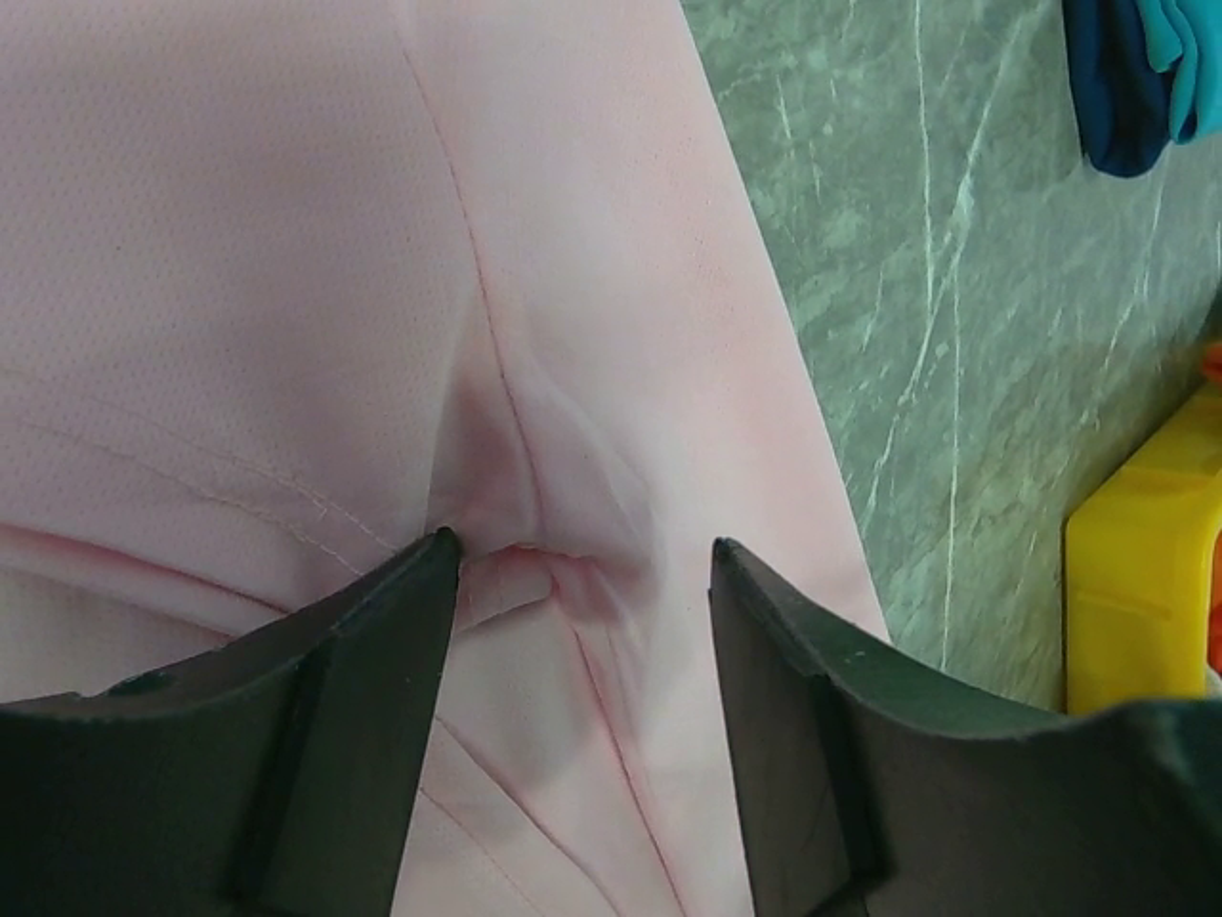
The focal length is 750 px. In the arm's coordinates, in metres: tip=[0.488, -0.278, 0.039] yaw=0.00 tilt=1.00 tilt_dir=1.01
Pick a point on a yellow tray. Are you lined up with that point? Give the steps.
Yellow tray: pixel (1142, 535)
Going straight down, the gripper lands at: (528, 537)
Offset right in the picture ≈ 0.315 m
Offset up in the picture ≈ -0.029 m
Picture right, in the arm's axes = (cos(yaw), sin(yaw)) = (cos(0.00), sin(0.00)) = (1.000, 0.000)
Picture up, in the arm's axes = (-sin(yaw), cos(yaw)) = (0.000, 1.000)
Move = offset right * picture right + offset up * picture up = 0.315 * (1.000, 0.000) + (-0.029) * (0.000, 1.000) = (0.315, -0.029) m
Goal = tip + move = (0.488, -0.278) + (0.315, -0.029) = (0.803, -0.307) m
Length of the move = sqrt(0.315^2 + (-0.029)^2) = 0.316 m
Lined up (within 0.02 m)? 0.316 >= 0.02, so no
